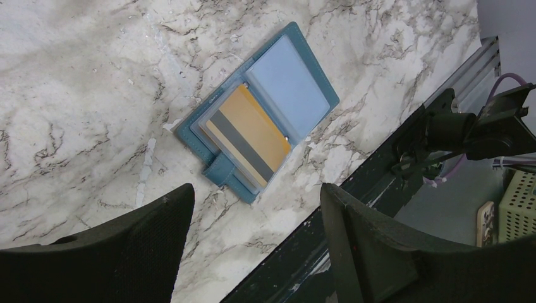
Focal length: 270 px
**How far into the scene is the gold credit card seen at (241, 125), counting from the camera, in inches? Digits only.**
9.7

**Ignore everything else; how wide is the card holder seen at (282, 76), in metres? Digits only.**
0.098

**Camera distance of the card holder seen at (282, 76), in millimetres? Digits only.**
269

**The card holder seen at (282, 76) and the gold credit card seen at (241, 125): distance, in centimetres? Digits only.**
6.8

